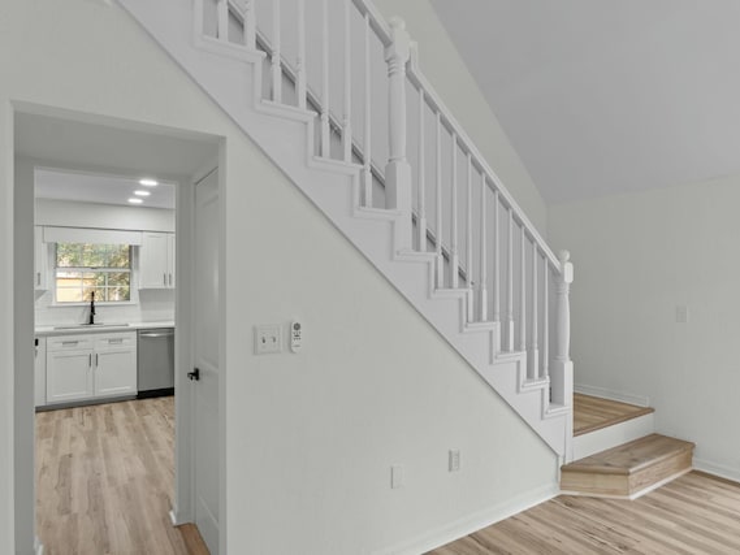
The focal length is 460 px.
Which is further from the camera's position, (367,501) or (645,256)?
(645,256)

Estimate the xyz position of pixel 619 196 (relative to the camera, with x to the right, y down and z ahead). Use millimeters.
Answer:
(2096, -676, 3799)

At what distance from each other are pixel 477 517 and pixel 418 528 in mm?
431

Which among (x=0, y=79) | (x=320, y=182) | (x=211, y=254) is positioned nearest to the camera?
(x=0, y=79)

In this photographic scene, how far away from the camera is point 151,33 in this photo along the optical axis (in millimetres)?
1656

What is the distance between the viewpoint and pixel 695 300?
11.0ft

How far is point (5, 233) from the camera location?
4.99 feet

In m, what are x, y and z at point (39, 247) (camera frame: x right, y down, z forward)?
(-3.91, -0.35, 5.43)

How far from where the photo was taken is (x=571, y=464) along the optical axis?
2998mm

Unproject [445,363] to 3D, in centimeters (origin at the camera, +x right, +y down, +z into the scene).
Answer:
(40, 46, 243)

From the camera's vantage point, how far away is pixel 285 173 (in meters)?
1.93

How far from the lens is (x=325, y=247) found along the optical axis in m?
2.05

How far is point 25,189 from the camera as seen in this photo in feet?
7.31

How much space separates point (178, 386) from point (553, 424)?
7.61ft

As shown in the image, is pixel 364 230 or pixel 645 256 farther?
pixel 645 256

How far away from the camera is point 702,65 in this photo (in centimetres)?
273

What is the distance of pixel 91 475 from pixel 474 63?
14.2 ft

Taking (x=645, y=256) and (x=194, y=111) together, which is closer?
(x=194, y=111)

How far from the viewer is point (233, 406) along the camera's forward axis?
1.83m

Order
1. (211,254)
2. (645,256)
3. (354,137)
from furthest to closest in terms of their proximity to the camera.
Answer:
(645,256), (354,137), (211,254)

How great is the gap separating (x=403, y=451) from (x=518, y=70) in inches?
115

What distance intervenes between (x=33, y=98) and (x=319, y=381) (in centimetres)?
148

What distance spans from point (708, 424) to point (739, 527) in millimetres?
908
